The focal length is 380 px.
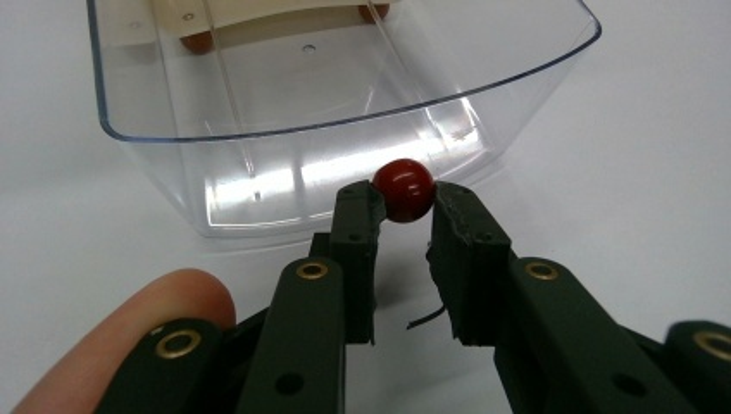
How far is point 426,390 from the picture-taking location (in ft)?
0.344

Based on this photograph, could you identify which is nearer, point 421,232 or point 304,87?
point 421,232

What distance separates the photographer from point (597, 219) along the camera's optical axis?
0.139 m

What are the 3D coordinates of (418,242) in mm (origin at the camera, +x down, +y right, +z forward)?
(12, 18, 132)

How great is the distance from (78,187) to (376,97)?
12.7 centimetres

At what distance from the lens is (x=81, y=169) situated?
0.482 feet

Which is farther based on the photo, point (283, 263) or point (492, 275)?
point (283, 263)

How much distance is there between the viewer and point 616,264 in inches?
5.08

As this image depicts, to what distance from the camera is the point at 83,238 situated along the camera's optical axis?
0.130m

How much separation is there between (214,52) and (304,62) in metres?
0.047

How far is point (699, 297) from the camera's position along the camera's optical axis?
4.86 inches

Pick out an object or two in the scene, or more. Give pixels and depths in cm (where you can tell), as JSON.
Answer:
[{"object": "red bead", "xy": [402, 188], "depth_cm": 10.0}, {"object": "clear tray", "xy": [259, 111]}]

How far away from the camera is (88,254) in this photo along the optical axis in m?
0.127

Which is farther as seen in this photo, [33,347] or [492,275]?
[33,347]

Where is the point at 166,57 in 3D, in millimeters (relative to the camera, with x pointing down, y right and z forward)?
(-76, -101, 188)

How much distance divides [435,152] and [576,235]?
0.061 meters

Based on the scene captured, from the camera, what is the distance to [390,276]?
124 millimetres

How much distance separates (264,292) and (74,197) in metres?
0.085
